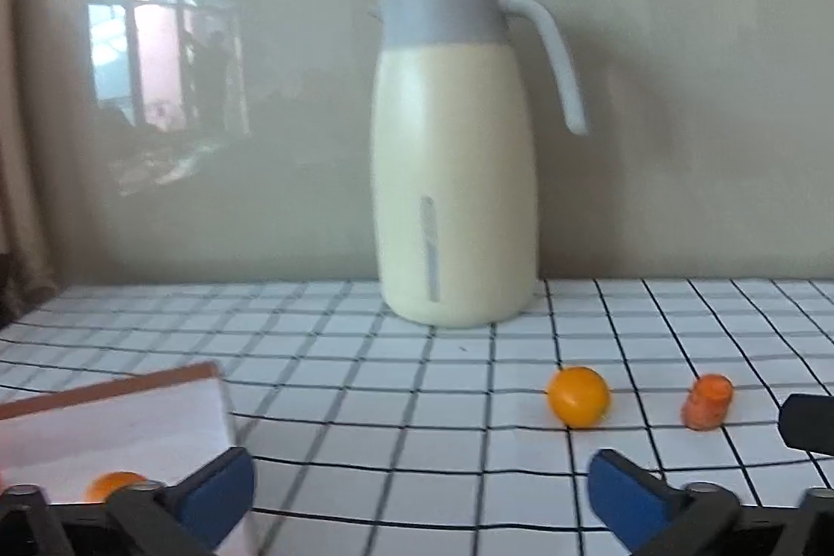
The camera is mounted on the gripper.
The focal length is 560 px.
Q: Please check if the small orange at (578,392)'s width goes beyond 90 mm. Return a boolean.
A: false
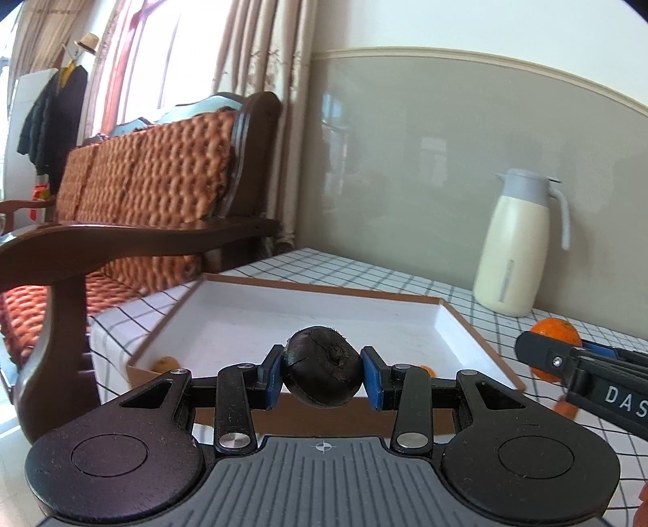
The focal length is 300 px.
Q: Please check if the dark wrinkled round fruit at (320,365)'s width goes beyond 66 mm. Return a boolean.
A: false
